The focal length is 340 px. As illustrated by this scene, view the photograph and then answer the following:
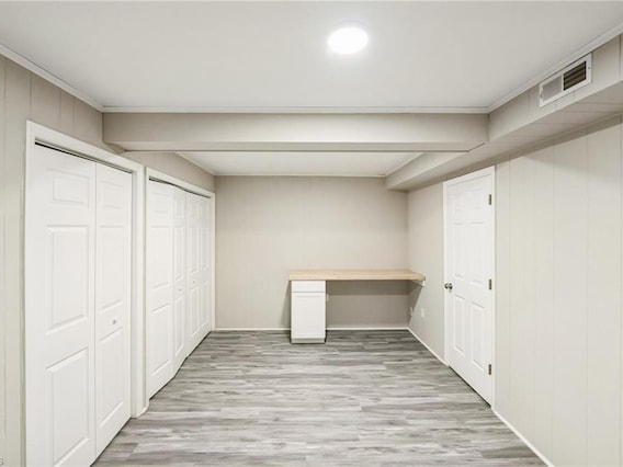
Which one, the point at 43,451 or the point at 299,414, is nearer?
the point at 43,451

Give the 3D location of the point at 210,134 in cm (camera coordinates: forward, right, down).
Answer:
(228, -68, -66)

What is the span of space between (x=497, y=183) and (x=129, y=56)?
270 cm

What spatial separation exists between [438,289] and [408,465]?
225cm

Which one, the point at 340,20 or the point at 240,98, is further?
the point at 240,98

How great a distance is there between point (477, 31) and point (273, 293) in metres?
4.29

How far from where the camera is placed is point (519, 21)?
1.32 meters

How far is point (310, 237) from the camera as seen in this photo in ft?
16.9

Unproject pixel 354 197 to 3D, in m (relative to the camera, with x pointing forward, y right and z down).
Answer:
(5.17, 0.65, -0.53)

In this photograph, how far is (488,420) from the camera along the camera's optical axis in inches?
107

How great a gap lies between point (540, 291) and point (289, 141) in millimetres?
1951

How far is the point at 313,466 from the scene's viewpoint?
7.22 ft

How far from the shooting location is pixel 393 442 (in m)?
2.45

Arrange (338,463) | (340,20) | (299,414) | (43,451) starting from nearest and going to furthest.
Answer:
(340,20) → (43,451) → (338,463) → (299,414)

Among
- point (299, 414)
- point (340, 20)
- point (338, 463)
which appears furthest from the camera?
point (299, 414)

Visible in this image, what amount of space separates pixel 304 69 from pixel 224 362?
330 cm

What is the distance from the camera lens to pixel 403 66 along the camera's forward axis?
5.49 feet

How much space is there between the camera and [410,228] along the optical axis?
16.7ft

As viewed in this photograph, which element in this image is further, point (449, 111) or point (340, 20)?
point (449, 111)

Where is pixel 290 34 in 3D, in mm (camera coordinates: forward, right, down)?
(1390, -87, -806)

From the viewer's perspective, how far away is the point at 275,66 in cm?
166

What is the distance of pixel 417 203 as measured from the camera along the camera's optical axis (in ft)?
15.7

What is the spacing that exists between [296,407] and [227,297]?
2524mm
